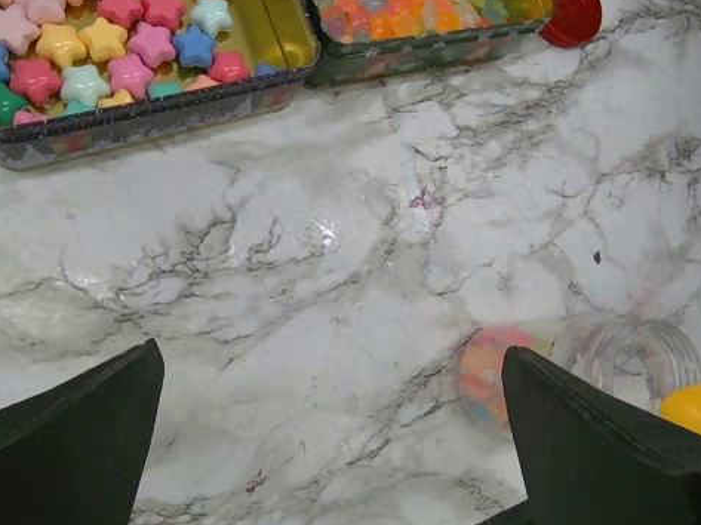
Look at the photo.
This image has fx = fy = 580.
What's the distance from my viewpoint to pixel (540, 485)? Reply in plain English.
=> Along the camera's viewing axis, pixel (540, 485) is 11.9cm out.
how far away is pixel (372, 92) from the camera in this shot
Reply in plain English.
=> Along the camera's viewing axis, pixel (372, 92) is 38.3cm out.
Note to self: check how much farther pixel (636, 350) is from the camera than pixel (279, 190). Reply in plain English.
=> The depth gap between pixel (279, 190) and the farther pixel (636, 350) is 8.3cm.
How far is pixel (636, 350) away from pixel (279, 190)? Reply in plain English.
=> Pixel (279, 190) lies at a distance from pixel (636, 350) of about 29.2cm.
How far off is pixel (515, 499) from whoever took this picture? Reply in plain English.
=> The camera sees pixel (515, 499) at a depth of 37.3cm.
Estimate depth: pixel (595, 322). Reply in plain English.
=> Seen from the camera, pixel (595, 322) lies at a depth of 42.0cm.
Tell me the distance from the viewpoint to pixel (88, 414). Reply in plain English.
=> From where the picture was taken, pixel (88, 414) is about 10.7cm away.
